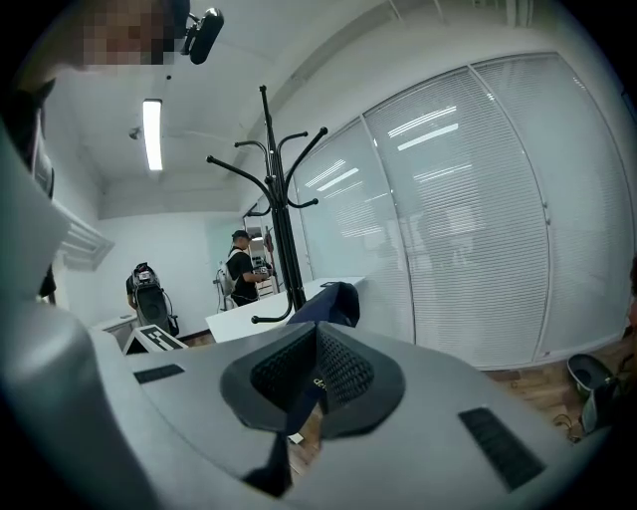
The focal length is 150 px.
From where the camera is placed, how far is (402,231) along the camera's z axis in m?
1.090

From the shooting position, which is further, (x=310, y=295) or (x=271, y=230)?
(x=271, y=230)

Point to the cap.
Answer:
[333,302]

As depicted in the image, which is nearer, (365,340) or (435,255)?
(365,340)

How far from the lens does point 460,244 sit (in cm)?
81.2

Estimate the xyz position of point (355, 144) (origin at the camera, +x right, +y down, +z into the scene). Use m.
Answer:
(0.331, -1.014, 1.209)

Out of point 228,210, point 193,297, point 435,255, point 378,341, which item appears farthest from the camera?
point 228,210

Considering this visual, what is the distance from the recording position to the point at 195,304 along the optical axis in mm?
2500

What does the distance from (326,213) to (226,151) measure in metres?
2.628

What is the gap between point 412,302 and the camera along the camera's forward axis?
1114mm

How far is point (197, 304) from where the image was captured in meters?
2.525

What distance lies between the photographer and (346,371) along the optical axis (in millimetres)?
69

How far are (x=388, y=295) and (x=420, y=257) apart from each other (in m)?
0.438

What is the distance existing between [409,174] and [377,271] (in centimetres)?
83.8

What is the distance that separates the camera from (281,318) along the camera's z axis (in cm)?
40.0

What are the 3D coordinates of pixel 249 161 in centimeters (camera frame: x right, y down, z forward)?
(-147.7, -191.2, 268.6)

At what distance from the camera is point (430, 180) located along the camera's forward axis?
876mm

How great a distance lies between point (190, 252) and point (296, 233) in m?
2.450

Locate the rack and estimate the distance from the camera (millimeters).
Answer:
(280, 220), 415 millimeters
